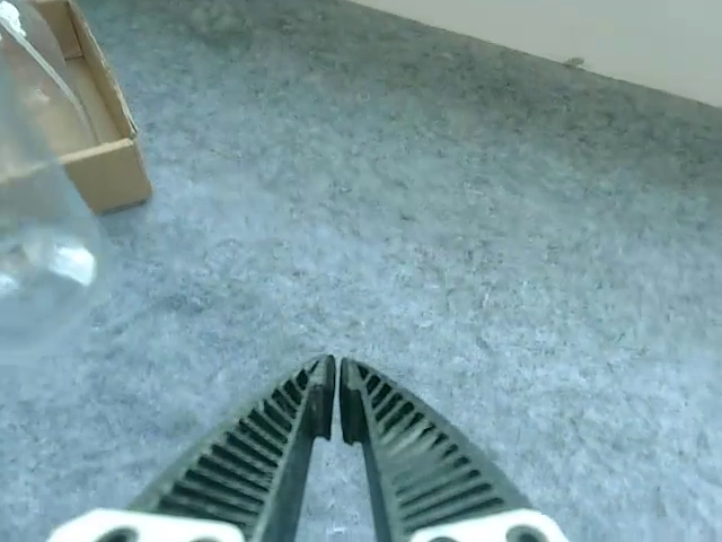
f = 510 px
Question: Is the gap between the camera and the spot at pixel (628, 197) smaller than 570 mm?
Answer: yes

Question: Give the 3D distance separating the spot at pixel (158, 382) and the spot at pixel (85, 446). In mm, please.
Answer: 36

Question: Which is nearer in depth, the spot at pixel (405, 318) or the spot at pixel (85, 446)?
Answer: spot at pixel (85, 446)

